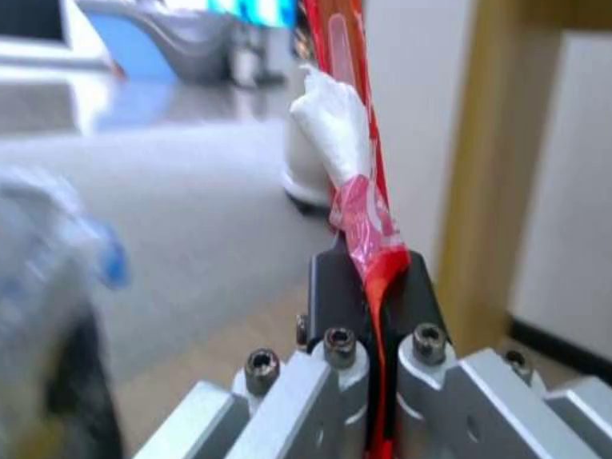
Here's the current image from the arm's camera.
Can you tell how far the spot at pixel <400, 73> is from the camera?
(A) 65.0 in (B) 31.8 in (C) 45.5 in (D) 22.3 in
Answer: C
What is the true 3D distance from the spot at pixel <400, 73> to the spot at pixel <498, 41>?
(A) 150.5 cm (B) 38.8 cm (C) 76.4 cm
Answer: C
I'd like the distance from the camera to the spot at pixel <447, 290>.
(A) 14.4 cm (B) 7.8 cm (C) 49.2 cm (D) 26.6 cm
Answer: C
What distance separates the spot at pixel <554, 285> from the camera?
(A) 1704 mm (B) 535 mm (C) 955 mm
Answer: C
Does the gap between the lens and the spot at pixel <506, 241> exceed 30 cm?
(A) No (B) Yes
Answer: B
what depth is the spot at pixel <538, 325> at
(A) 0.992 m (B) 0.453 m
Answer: A
